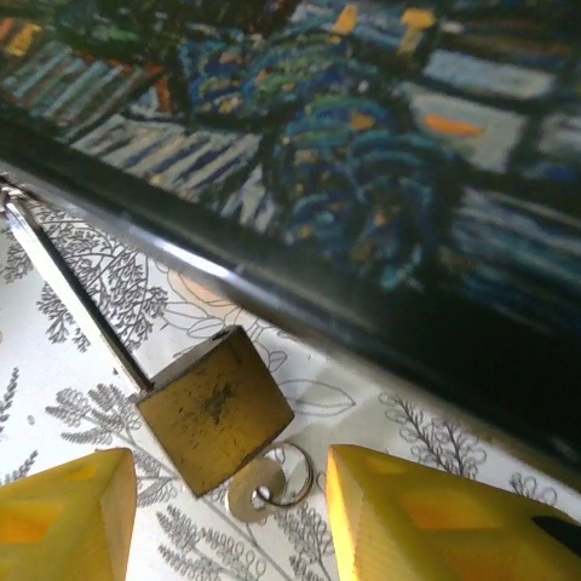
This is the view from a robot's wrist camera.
fingertips to the brass padlock seen at 216,421, full move in tool frame pls
Report lengths in centimeters. Head 0.3 cm left, 0.7 cm up and 0.6 cm forward.
Homework: in the wrist camera image, how far above or below the gripper axis is the pale key seen at 258,493, in centimeters? Move 2.1 cm down.
Along the approach vector, what's the offset from the TCP to the pale key seen at 258,493, in centimeters? The pale key seen at 258,493: 1.3 cm.
